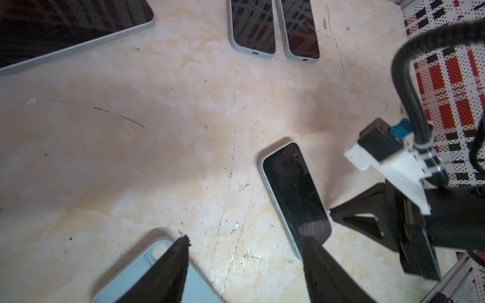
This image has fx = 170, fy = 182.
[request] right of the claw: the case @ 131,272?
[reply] No
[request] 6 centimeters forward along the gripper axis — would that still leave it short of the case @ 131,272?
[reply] No
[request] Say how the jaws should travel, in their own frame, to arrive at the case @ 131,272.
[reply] 10.5 centimeters to the left / 7.8 centimeters down / 3.3 centimeters forward
